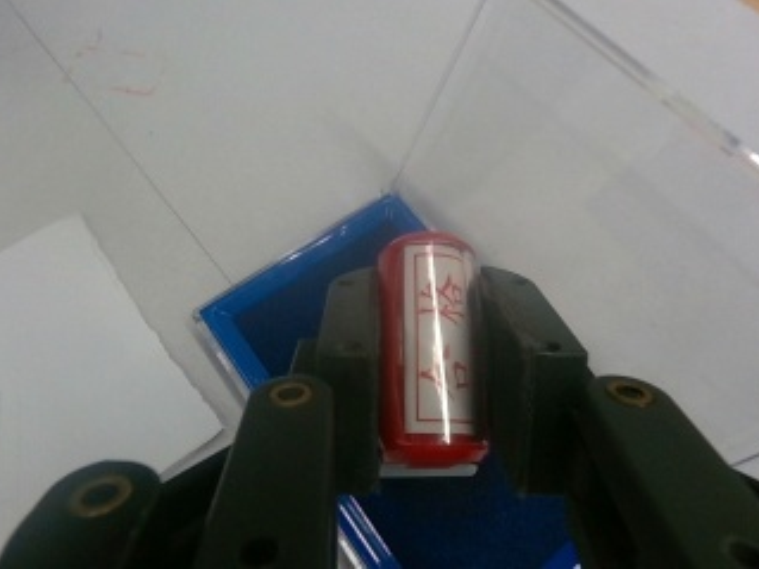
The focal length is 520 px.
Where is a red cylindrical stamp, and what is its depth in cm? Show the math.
Location: (429, 389)
Endpoints: (422, 234), (435, 467)
Span in the image = √((435 - 422)² + (467 - 234)²) = 233 px
True span ≈ 4.2 cm
Depth = focal length · true span / span in the image = 520 · 4.2 / 233 = 9.4 cm
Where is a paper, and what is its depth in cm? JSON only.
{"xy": [34, 386], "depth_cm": 17.3}
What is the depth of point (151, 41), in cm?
24.4
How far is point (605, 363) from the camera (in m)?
0.185
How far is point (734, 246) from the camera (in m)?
0.207
